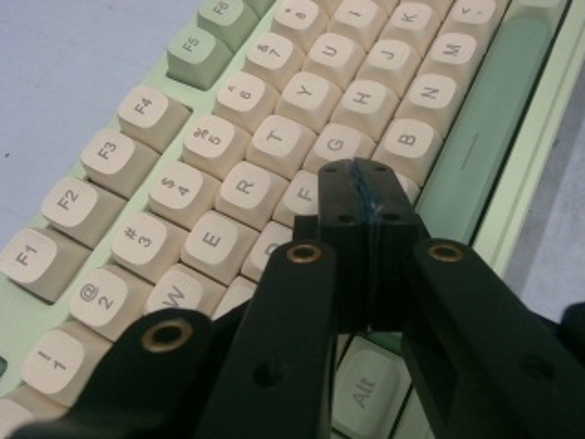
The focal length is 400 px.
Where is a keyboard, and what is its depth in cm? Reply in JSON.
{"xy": [421, 86], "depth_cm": 12.6}
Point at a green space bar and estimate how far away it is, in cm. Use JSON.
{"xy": [461, 180], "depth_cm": 11.2}
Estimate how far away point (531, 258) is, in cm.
12.7
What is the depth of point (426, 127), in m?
0.12
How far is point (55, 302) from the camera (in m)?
0.12
